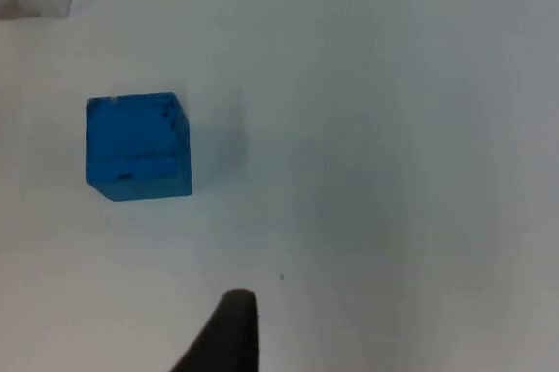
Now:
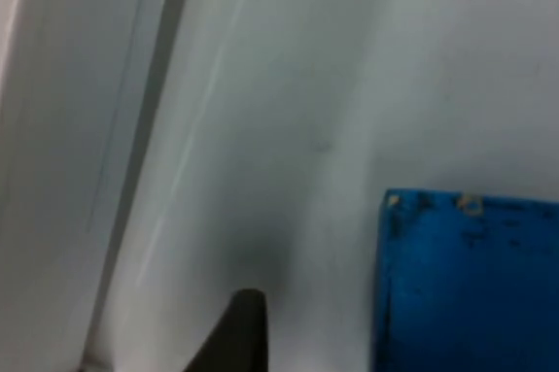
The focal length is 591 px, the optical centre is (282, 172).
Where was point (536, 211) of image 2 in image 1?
[133, 98]
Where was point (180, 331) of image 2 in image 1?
[31, 192]
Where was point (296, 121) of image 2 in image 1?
[75, 100]
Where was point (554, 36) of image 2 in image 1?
[178, 54]
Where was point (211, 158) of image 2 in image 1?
[38, 121]
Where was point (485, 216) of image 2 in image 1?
[118, 102]
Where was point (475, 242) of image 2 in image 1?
[115, 110]
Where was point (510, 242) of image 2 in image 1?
[126, 108]
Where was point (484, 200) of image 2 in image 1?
[118, 98]
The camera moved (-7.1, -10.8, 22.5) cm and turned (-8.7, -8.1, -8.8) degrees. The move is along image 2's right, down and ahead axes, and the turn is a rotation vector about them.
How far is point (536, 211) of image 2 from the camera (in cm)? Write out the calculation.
Same point in image 1: (133, 98)
Lens distortion: small
Without the rotation = (133, 98) rotated by (8.7, 8.1, 8.8) degrees = (236, -9)
Parallax in x = 236 - 536 = -300 px
Pixels from centre = 236 - 282 = -46 px
Depth = (focal length · move right - pixels from centre · move ahead) / parallax = (591 · (-7.1) - (-46) · 22.5) / (-300) = (-4196.1 - (-1035)) / (-300) = -3161.1 / (-300) = 10.5 cm
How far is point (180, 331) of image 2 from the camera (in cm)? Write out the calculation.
Same point in image 1: (31, 192)
Lens distortion: small
Without the rotation = (31, 192) rotated by (8.7, 8.1, 8.8) degrees = (129, 72)
Parallax in y = 72 - 331 = -259 px
Pixels from centre = 72 - 172 = -100 px
Depth = (focal length · move down - pixels from centre · move ahead) / parallax = (591 · (-10.8) - (-100) · 22.5) / (-259) = (-6382.8 - (-2250)) / (-259) = -4132.8 / (-259) = 16.0 cm
